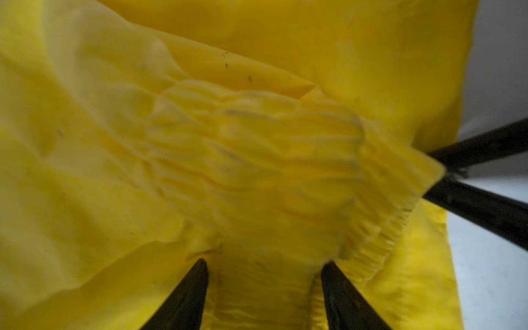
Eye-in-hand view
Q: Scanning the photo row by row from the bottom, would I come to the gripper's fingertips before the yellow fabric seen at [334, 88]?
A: yes
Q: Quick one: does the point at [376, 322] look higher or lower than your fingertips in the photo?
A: lower
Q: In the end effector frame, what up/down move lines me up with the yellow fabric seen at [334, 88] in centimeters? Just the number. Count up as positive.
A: 7.6
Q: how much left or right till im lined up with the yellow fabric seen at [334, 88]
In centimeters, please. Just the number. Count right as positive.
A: 3.7
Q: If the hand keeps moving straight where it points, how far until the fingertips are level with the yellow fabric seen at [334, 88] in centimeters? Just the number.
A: 3.7
